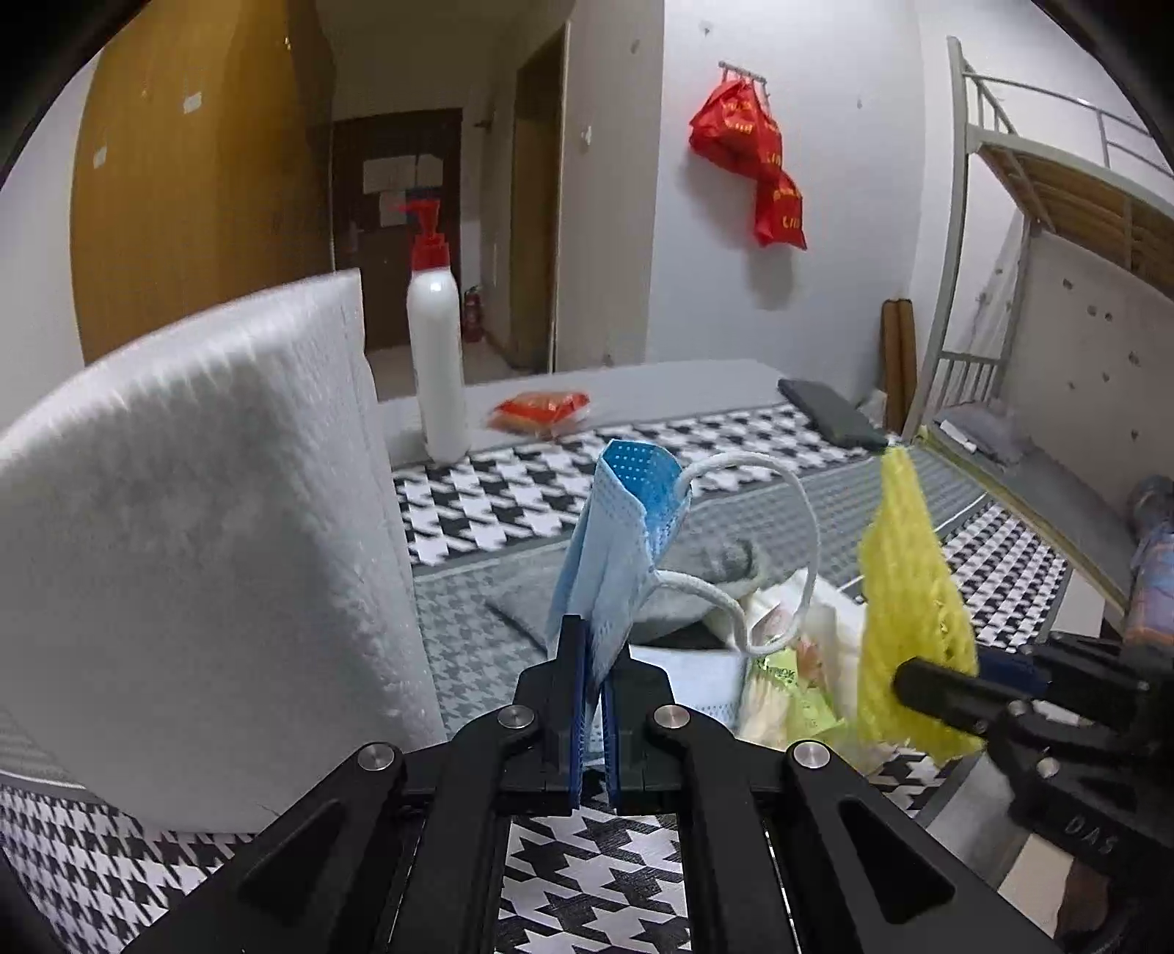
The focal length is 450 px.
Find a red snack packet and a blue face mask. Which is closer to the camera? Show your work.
Red snack packet: at (544, 408), depth ≈ 37.4 cm
Blue face mask: at (624, 544), depth ≈ 9.3 cm
Compare the depths: 9.3 < 37.4
Answer: blue face mask
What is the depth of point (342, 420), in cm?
8.9
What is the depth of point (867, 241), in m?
1.445
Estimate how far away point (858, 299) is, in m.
1.613
